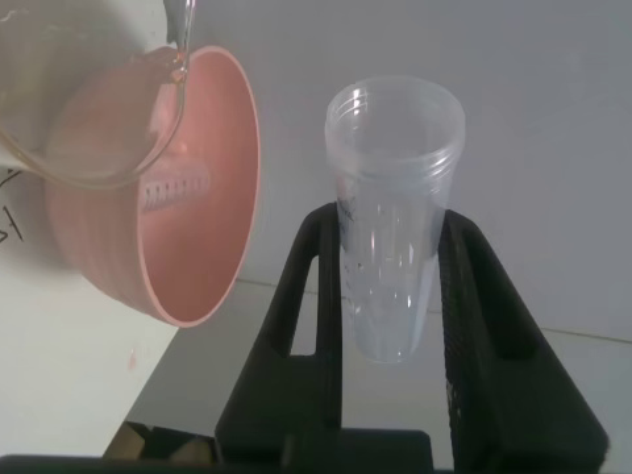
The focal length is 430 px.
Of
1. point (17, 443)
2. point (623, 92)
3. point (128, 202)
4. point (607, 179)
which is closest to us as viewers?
point (128, 202)

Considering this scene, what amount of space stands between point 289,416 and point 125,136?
140 millimetres

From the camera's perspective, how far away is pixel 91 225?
18.1 centimetres

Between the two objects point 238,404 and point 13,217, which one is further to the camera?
point 13,217

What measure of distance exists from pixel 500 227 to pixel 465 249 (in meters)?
0.276

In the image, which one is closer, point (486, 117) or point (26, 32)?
point (26, 32)

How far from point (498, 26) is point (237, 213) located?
0.683 ft

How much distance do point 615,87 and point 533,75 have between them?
5.5 cm

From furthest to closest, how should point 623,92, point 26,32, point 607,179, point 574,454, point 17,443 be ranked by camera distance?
point 607,179
point 623,92
point 17,443
point 26,32
point 574,454

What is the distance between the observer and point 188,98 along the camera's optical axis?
0.847ft

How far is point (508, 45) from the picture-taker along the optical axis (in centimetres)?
26.5

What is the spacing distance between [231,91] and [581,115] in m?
0.236

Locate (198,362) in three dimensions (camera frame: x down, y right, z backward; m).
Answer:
(0.165, -0.152, -0.571)

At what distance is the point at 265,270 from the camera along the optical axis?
43.6 cm

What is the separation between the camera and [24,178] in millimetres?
208

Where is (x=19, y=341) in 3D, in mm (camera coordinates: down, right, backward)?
(51, -144, -219)

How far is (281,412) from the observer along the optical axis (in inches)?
2.80

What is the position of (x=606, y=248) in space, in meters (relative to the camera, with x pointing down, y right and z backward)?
(0.010, 0.248, -0.343)

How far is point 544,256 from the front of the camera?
0.360 metres

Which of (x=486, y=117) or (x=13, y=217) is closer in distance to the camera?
(x=13, y=217)

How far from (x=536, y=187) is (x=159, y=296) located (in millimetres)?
280

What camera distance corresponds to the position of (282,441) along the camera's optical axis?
0.219 ft

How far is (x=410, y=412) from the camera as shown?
1.825ft
